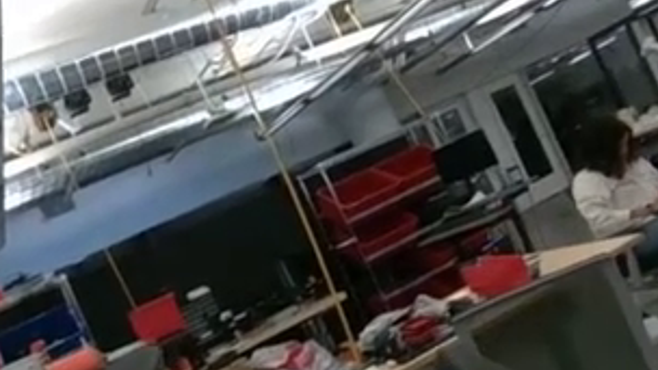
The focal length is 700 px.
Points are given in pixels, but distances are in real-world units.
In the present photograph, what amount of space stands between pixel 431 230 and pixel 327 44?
5.105ft

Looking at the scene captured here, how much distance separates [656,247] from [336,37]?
8.663 ft

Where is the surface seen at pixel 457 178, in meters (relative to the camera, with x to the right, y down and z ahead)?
(0.842, -0.033, 4.894)

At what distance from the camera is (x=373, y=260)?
15.666 feet

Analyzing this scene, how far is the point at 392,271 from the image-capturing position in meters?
4.840

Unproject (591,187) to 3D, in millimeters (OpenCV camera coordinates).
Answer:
(1299, 22, 3736)

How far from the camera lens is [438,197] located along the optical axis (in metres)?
4.938

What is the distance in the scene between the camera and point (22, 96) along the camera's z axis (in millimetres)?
3894

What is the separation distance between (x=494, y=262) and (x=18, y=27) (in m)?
2.696

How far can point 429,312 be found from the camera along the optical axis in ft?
8.805

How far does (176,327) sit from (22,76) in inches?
89.74

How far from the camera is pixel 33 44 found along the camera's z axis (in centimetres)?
388.4

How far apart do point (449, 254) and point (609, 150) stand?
1346 mm

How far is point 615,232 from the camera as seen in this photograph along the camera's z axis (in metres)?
3.644

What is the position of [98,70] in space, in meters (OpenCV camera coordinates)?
(-1.367, -0.681, 4.069)

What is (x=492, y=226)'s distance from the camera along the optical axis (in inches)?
185.45

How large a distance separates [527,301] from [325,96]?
129.79 inches

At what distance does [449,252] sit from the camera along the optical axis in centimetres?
478.2
